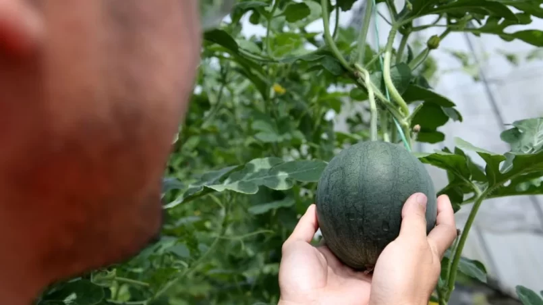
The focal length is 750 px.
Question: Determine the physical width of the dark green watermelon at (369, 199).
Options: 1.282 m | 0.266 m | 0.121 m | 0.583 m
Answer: 0.121 m

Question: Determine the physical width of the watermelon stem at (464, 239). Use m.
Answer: 0.008 m.

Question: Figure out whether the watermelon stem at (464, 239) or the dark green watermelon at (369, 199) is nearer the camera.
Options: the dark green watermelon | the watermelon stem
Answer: the dark green watermelon

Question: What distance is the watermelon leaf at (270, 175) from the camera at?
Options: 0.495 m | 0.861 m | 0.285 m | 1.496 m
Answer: 0.861 m

